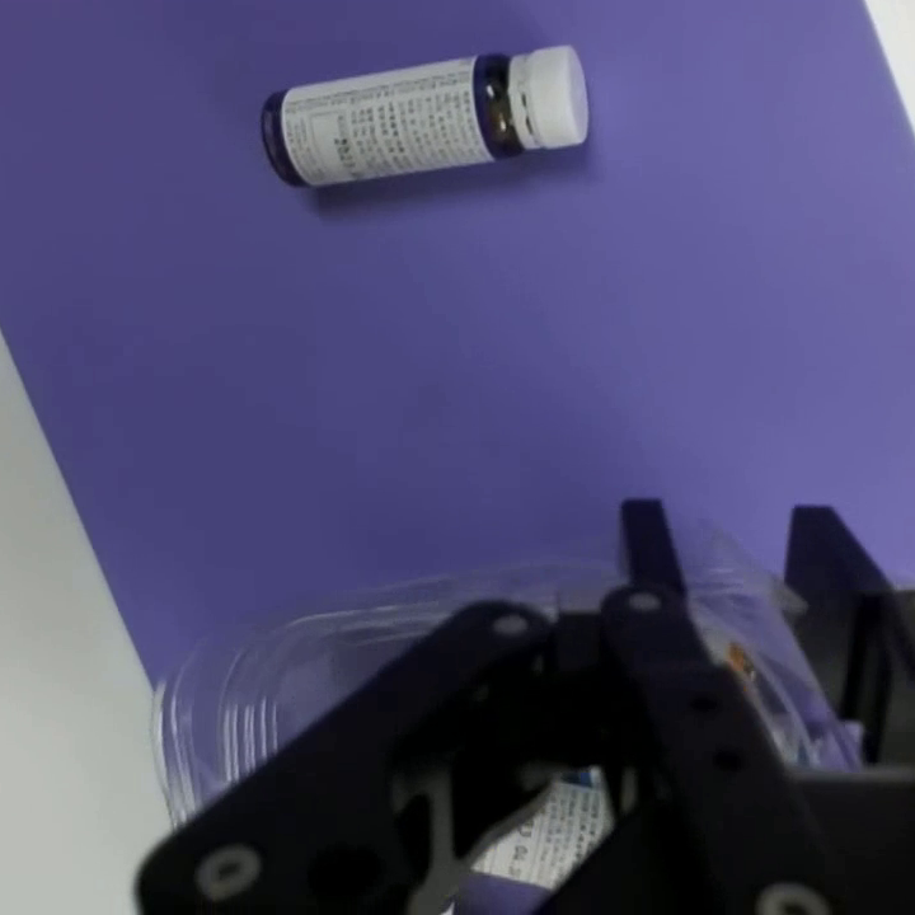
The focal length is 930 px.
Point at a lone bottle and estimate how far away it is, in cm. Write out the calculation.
Position in the image: (397, 126)
Edge pixels: (265, 145), (586, 92)
Size in pixels = √((586 − 265)² + (145 − 92)²) = 325 px
Real size ≈ 8.1 cm
Depth = focal length × real size ÷ size in pixels = 930 × 8.1 ÷ 325 = 23.2 cm
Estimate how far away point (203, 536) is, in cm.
28.4
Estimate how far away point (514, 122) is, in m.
0.219
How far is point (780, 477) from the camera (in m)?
0.237
